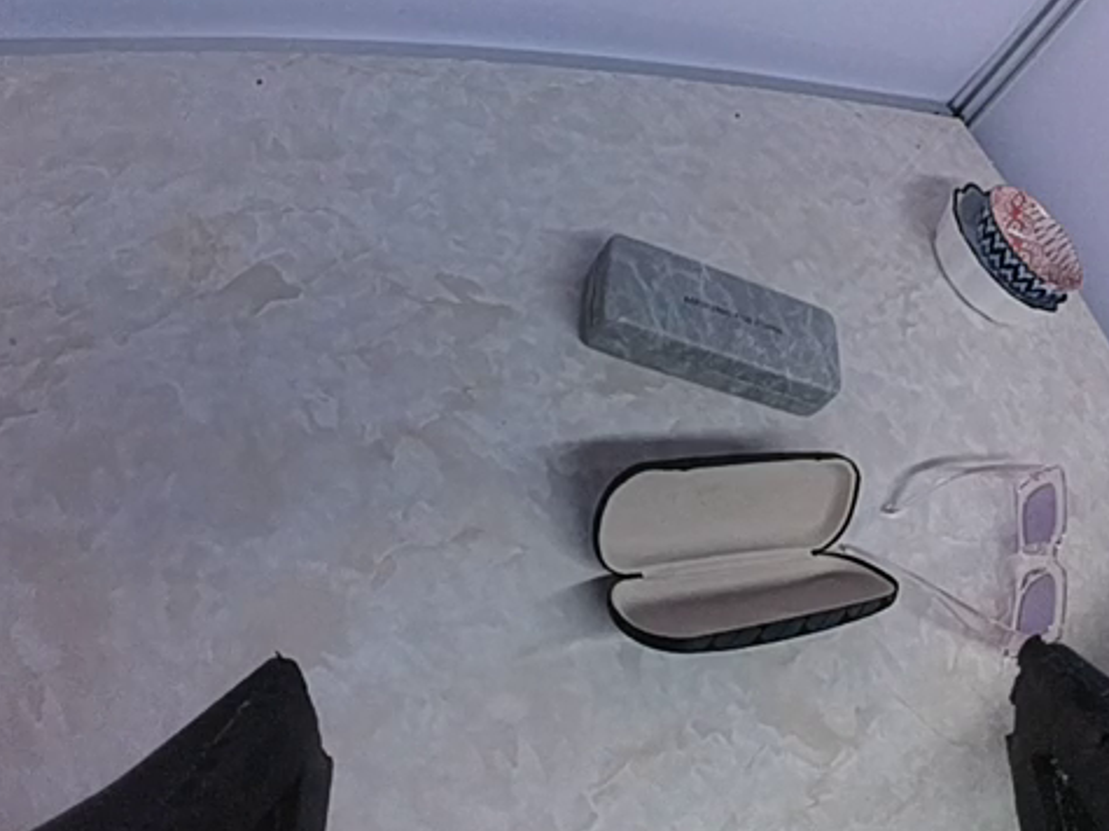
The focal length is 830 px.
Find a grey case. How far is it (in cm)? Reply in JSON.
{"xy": [666, 311], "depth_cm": 46.6}
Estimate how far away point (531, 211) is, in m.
0.514
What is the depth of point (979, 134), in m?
0.982
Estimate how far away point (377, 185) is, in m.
0.471
